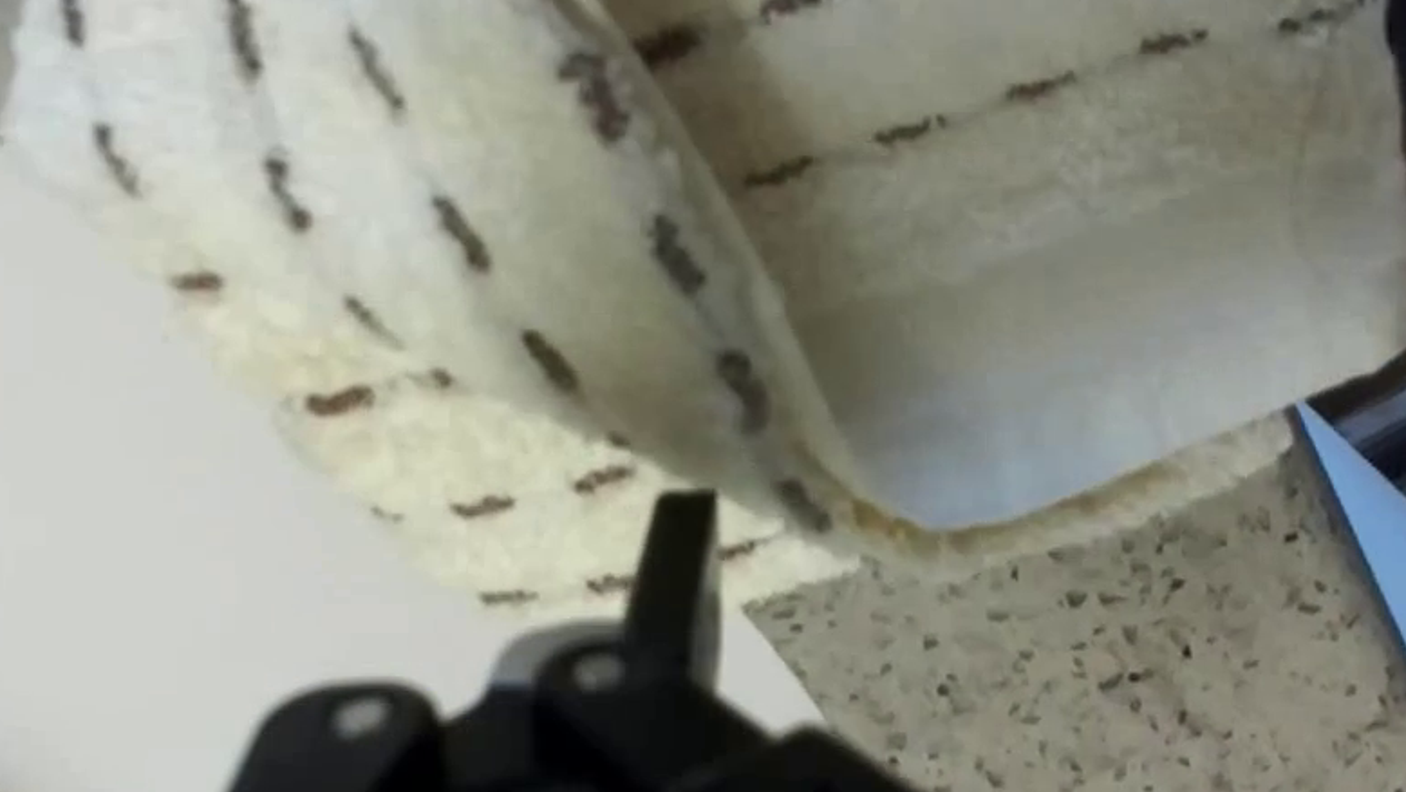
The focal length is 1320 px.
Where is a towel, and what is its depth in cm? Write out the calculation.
Position in the image: (729, 113)
Opposite edges: (38, 173), (1403, 173)
Apparent size = 1403 - 38 = 1365 px
Actual size ≈ 17.7 cm
Depth = focal length · actual size / apparent size = 1320 · 17.7 / 1365 = 17.1 cm
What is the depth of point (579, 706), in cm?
11.0
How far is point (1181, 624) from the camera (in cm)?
24.0
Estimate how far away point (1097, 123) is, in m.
0.176
